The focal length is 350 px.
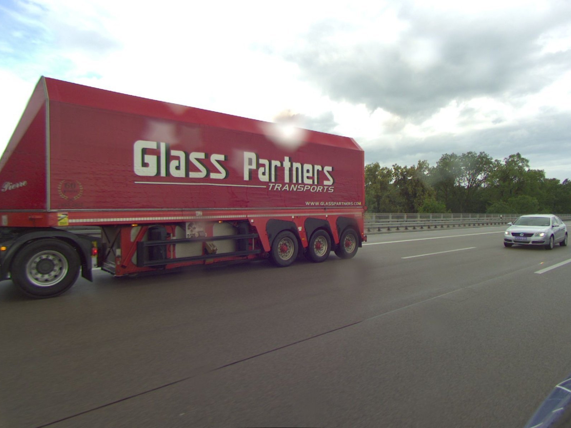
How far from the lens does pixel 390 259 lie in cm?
1097

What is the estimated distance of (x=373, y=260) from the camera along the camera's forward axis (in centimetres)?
1078

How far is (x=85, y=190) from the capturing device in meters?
6.38

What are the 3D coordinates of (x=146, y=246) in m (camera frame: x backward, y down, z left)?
(-7.64, 0.69, 2.99)

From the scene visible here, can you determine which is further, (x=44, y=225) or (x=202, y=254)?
(x=202, y=254)

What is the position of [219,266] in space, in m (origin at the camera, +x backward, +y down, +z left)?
(-9.27, 1.33, 1.73)

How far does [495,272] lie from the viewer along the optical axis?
8.72m

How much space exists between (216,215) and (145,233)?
5.21 feet

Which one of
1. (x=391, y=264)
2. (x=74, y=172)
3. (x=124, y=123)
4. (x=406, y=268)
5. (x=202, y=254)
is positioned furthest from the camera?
(x=391, y=264)

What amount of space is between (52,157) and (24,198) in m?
0.94

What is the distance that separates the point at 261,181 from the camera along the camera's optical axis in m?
9.12

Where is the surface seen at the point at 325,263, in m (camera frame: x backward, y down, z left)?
(-10.18, 1.36, -1.15)

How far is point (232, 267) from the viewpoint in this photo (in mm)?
9229

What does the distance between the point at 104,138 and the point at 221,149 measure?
8.24ft

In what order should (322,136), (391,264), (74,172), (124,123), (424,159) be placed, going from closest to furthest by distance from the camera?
1. (74,172)
2. (124,123)
3. (391,264)
4. (322,136)
5. (424,159)

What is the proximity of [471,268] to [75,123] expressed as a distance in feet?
31.3

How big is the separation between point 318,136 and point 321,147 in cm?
48

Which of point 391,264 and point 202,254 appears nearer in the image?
point 202,254

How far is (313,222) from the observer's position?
10.4 m

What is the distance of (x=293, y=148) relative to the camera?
9.83 meters

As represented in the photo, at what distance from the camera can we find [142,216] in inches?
281

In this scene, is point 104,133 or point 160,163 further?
point 160,163

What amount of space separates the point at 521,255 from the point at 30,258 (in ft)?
45.3
